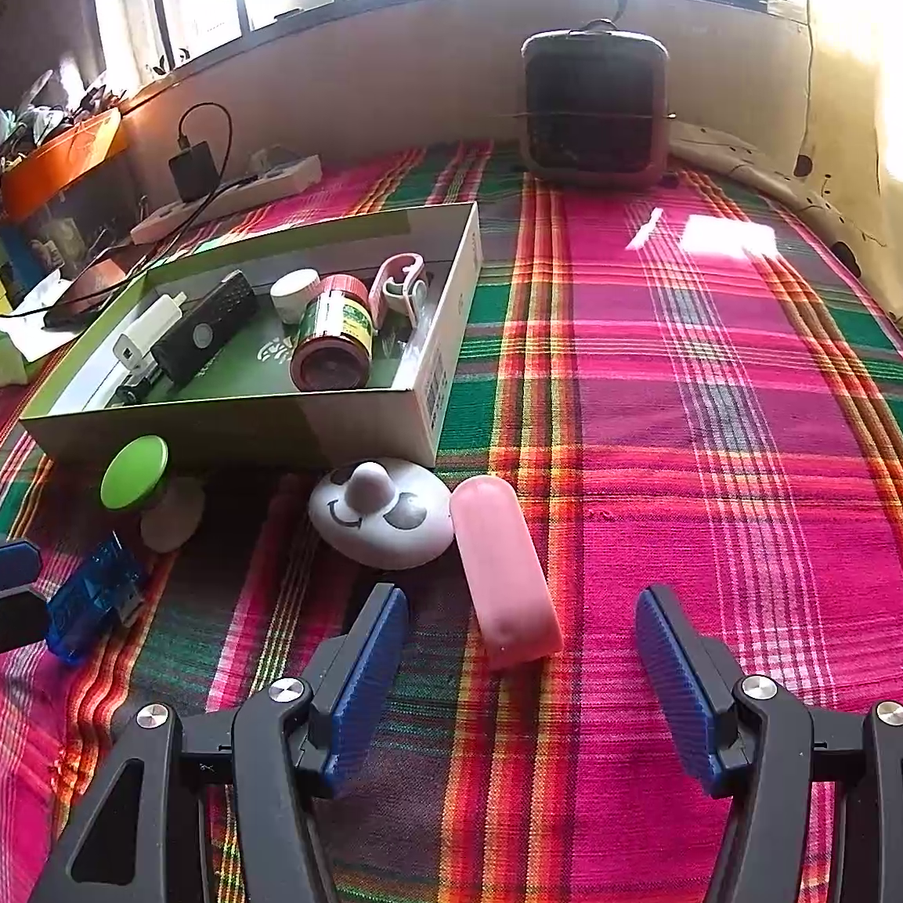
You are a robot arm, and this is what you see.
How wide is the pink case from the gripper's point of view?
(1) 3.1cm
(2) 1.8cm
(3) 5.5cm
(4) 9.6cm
2
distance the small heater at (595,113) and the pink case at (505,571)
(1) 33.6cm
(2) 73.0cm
1
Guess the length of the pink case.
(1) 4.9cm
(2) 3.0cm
1
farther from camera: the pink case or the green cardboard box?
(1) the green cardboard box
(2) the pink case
1
